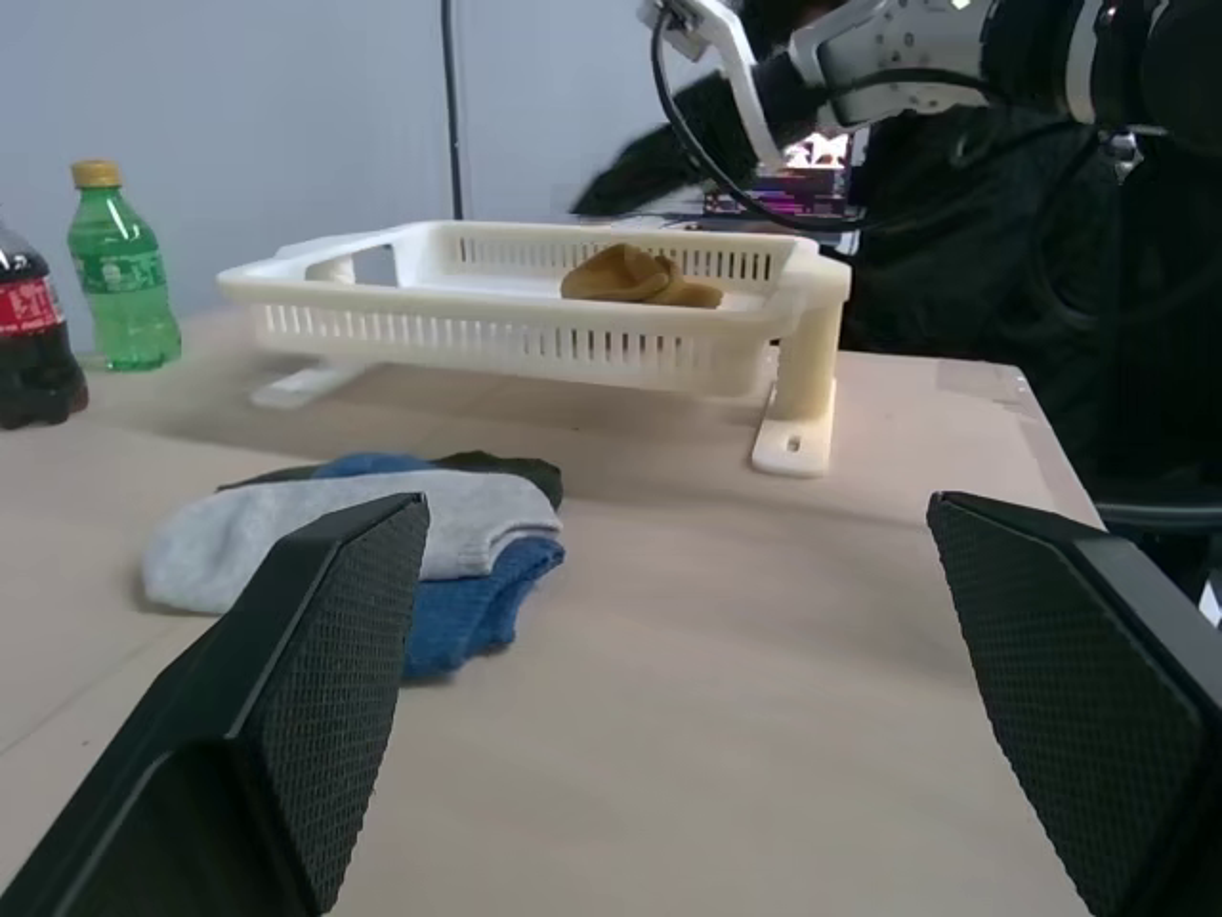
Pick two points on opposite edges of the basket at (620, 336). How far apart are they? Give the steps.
Real size ≈ 37.5 cm
Opposite edges: (226, 293), (835, 360)
Apparent size = √((835 − 226)² + (360 − 293)²) = 613 px
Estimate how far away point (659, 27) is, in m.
0.350
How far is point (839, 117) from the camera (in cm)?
36.1
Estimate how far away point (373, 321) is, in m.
0.438
